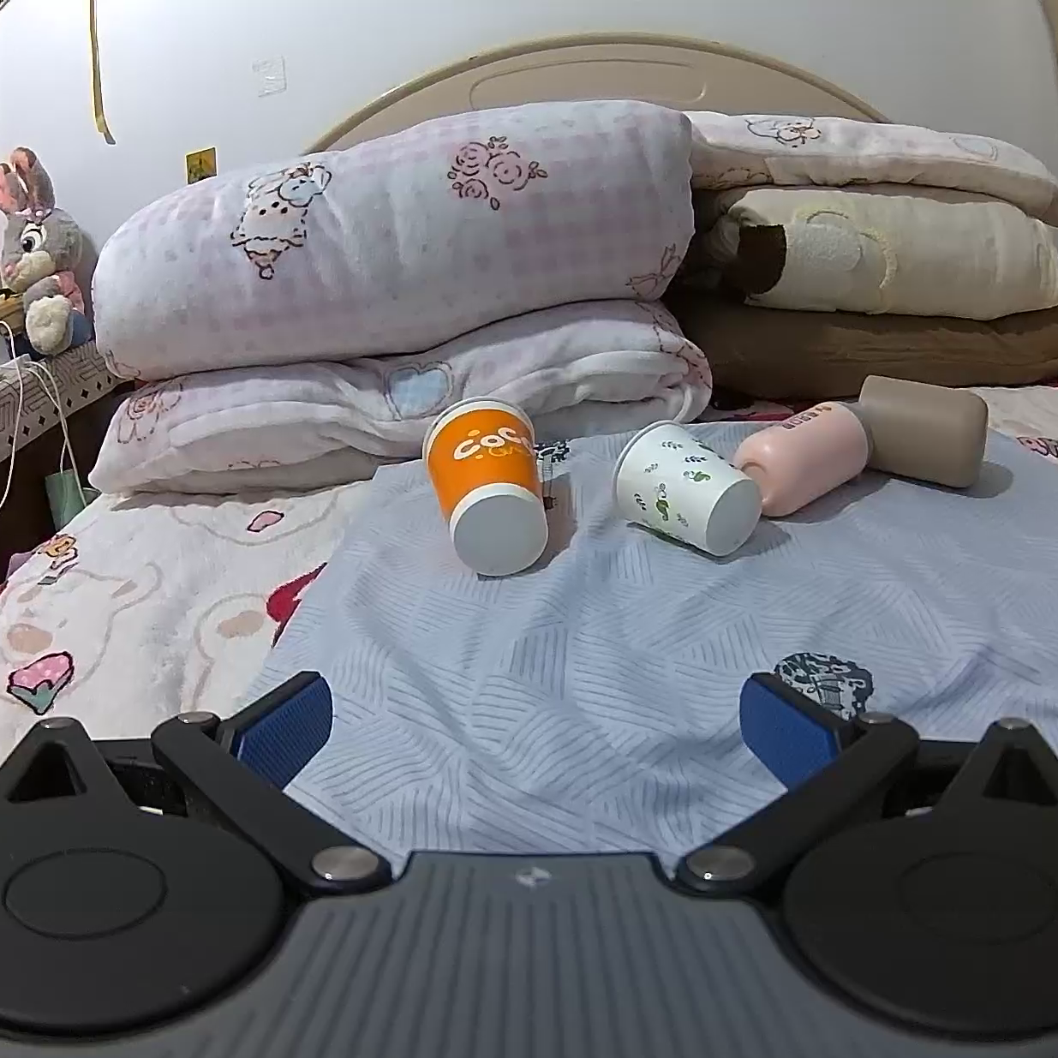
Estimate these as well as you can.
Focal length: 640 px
- real length of the white paper cup near <675, 485>: 3.9 in.
- the white paper cup near <675, 485> width estimate: 2.4 in.
- farthest of the pink tumbler and the stuffed rabbit: The stuffed rabbit.
- 3D dist the stuffed rabbit near <42, 242> to the pink tumbler near <818, 450>: 56.6 in.
